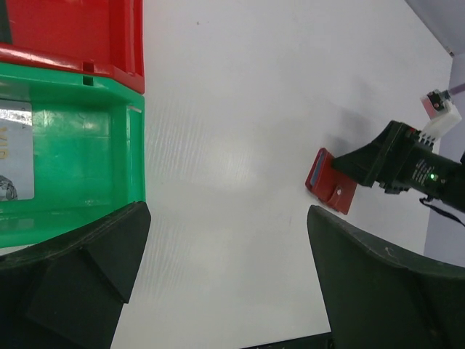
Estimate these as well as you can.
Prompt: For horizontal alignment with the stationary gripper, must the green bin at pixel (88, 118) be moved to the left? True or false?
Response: false

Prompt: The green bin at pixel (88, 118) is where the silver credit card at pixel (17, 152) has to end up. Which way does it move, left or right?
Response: right

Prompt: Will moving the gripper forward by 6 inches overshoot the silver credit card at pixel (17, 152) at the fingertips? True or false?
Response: true

